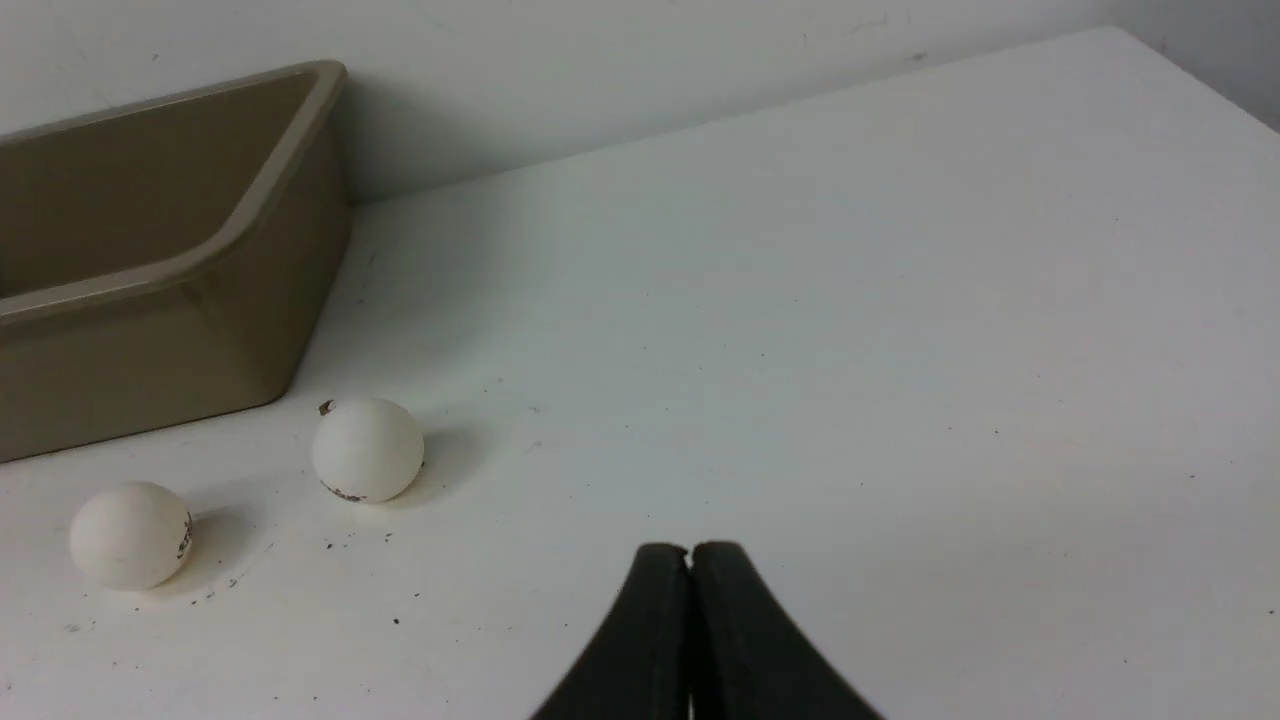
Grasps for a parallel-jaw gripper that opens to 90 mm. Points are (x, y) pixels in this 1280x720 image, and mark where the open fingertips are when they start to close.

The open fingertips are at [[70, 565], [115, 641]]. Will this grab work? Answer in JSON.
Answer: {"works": false, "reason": "slips"}

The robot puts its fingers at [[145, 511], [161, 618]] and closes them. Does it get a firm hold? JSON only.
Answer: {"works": true}

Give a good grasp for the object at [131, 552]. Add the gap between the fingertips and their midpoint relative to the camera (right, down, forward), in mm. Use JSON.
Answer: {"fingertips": [[48, 604], [254, 529]], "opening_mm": 79, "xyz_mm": [-191, 72, 343]}

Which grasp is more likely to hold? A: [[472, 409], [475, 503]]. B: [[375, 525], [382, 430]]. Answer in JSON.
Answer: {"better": "B", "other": "misses"}

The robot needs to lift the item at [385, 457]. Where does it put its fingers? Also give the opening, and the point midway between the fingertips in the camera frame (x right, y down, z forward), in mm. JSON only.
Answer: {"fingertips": [[278, 504], [473, 418]], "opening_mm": 81, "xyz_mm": [-112, 34, 363]}

